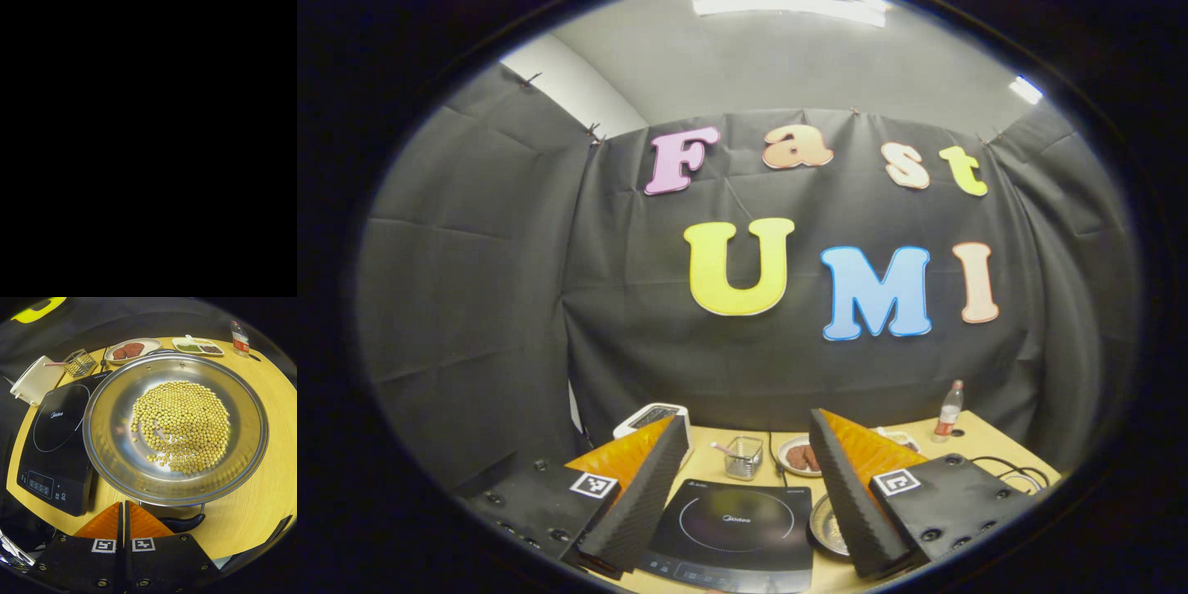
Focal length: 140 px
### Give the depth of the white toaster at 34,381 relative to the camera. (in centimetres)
about 28 cm

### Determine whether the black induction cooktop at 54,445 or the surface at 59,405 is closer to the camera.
the black induction cooktop at 54,445

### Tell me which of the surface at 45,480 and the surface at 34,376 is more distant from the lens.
the surface at 34,376

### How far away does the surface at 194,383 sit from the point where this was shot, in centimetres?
about 23 cm

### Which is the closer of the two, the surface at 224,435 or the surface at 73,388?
the surface at 224,435

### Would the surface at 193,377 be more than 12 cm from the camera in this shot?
yes

